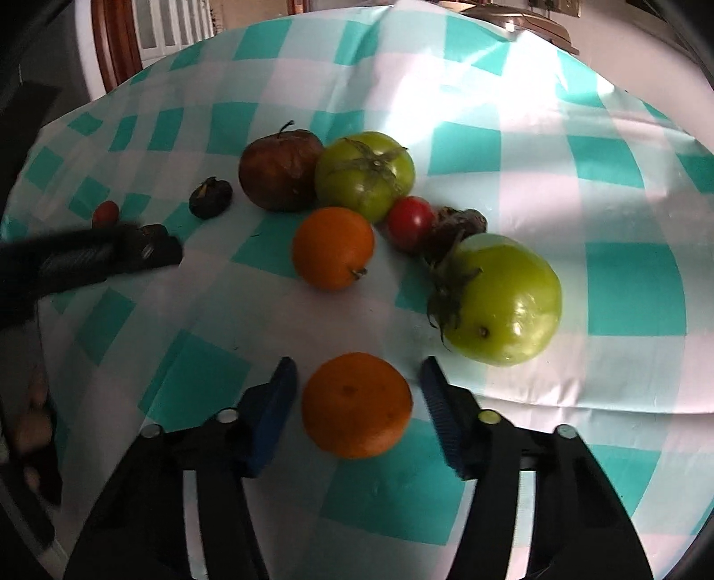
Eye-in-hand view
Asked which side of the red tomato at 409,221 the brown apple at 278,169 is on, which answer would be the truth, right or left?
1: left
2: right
1
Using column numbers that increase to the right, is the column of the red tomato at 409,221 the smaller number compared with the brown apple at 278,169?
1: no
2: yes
1
